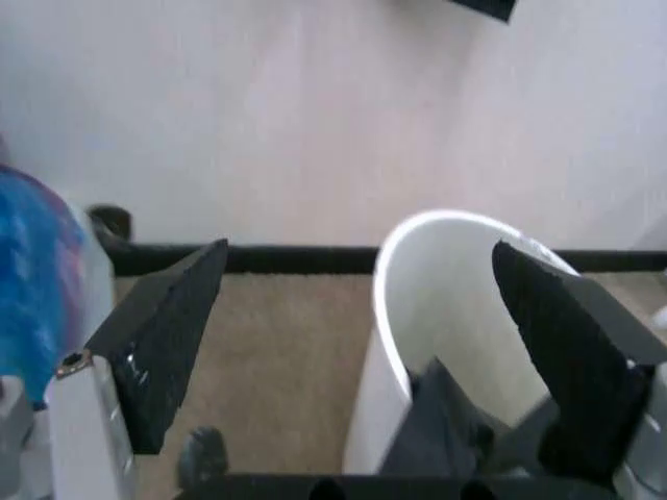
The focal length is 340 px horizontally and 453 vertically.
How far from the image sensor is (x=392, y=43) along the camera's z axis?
0.490 metres

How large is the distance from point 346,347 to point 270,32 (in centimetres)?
39.3

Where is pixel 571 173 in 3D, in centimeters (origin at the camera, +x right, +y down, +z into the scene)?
(51.2, -12.7, 71.6)

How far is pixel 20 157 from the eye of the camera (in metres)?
0.464

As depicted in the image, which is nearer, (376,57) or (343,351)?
(376,57)

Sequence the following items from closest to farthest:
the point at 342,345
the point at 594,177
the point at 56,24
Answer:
the point at 56,24 < the point at 342,345 < the point at 594,177

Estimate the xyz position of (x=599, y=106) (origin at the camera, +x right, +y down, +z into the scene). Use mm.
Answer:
(508, -208, 635)

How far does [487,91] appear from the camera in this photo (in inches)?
22.40

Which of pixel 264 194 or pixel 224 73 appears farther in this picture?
pixel 264 194

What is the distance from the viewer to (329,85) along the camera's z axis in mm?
503

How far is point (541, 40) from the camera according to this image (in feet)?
1.765

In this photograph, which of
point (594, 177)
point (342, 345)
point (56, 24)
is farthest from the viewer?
point (594, 177)

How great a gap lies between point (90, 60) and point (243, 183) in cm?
23.1

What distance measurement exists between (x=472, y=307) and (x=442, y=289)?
0.150 ft

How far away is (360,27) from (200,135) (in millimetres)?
259

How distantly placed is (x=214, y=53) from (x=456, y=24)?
1.147 ft

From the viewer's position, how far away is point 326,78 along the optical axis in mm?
495

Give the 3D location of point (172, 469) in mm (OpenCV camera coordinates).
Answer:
(-208, 212, 438)

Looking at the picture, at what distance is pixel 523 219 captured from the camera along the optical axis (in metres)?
0.764

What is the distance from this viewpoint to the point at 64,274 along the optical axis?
0.397 meters

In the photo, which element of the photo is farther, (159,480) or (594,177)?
(594,177)

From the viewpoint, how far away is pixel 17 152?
46.0cm

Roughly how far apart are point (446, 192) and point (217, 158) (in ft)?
1.415
